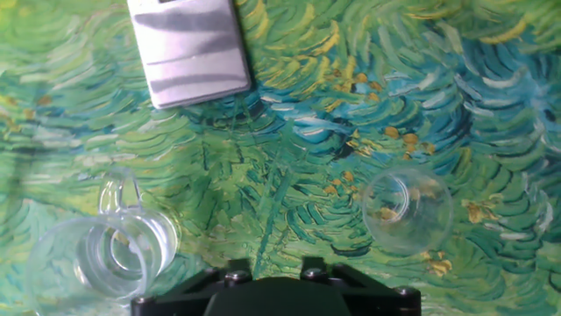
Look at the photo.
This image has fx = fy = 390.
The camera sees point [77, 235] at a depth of 42.5 cm.
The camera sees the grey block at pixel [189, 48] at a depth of 41.4 cm.
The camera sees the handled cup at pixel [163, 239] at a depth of 41.1 cm.
